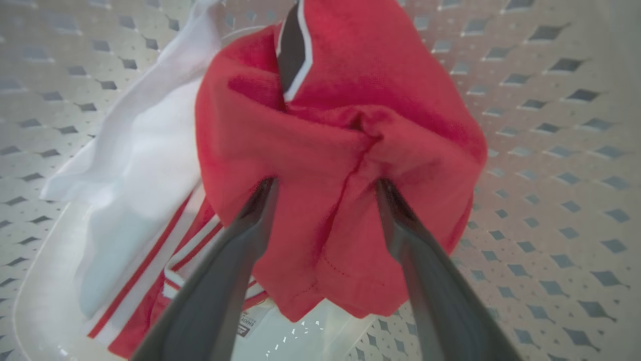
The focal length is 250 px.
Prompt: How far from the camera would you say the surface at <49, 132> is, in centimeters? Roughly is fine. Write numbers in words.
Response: eight centimetres

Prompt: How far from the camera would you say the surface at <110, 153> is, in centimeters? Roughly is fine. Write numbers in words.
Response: eleven centimetres

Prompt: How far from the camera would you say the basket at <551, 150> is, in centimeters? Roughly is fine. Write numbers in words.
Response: ten centimetres

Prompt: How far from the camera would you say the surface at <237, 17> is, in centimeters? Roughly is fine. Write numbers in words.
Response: ten centimetres

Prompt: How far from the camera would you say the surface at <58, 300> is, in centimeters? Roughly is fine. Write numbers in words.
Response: thirteen centimetres

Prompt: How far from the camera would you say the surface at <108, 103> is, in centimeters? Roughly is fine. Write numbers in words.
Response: nine centimetres

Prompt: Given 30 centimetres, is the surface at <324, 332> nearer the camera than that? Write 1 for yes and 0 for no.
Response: 1

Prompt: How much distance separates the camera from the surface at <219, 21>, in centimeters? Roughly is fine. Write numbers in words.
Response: ten centimetres

